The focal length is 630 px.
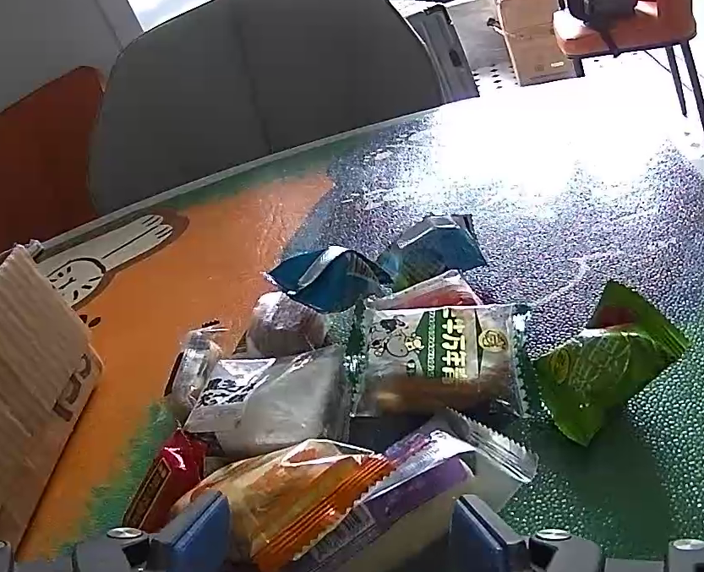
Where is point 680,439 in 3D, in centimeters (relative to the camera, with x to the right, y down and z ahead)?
(11.9, 5.2, 20.0)

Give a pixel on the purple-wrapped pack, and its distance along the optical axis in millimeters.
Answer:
(360, 558), 180 millimeters

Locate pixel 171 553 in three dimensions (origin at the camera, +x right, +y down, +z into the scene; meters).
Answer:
(-0.029, 0.043, 0.093)

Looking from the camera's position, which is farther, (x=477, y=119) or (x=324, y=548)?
(x=477, y=119)

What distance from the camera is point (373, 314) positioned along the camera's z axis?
27.7 cm

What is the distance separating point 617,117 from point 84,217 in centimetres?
86.2

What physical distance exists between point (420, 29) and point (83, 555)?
1.273 m

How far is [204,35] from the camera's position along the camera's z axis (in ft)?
2.521

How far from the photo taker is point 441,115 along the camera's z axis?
1.763 feet

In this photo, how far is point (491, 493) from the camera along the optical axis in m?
0.187

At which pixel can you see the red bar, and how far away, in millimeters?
[166,482], 232 millimeters

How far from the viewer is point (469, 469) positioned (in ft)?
0.623

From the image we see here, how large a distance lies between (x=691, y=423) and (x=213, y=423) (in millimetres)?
189

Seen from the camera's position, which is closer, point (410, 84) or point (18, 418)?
point (18, 418)

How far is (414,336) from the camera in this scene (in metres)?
0.256

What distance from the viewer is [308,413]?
0.252m

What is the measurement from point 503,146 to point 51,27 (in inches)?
35.82

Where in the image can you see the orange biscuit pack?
(292,498)

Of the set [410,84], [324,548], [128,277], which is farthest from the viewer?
[410,84]

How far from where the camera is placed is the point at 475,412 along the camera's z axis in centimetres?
24.2
